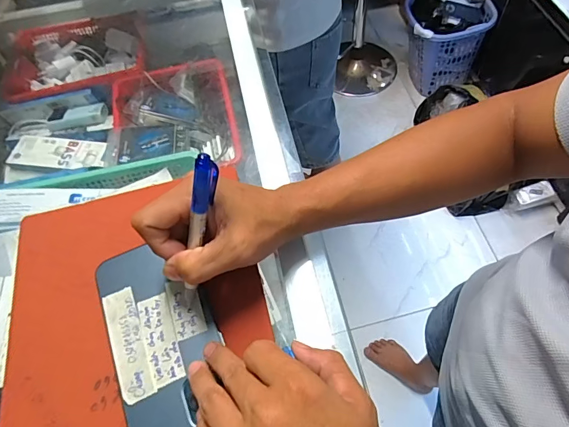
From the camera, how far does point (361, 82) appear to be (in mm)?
1802

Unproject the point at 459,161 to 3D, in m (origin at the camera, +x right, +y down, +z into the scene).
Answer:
(0.156, -0.046, 0.344)

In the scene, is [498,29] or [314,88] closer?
[314,88]

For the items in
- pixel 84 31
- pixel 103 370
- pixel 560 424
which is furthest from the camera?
pixel 84 31

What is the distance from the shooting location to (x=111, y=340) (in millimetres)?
316

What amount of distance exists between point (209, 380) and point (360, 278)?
1.166 metres

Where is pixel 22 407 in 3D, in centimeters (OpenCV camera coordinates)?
(-18.9, 14.1, 30.6)

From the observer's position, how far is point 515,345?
12.21 inches

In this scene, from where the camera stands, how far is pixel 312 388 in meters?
0.217

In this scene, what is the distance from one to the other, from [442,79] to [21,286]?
5.525 feet

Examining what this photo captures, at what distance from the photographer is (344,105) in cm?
179.2

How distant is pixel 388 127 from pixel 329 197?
1.540m

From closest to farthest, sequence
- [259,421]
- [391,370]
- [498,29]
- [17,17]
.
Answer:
[259,421] < [17,17] < [391,370] < [498,29]

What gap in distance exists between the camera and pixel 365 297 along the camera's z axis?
1.368 meters

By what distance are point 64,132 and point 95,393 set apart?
1.961 ft

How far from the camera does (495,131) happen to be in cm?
33.6

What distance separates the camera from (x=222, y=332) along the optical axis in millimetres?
313

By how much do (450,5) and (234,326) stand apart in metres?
1.584

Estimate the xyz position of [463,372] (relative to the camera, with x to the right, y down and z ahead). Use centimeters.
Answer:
(18.2, 16.2, 39.2)

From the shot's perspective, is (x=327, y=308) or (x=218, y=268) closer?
(x=218, y=268)

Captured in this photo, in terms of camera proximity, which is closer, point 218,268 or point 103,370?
point 218,268

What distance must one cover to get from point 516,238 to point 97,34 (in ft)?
4.543

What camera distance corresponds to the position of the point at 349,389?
0.234 m
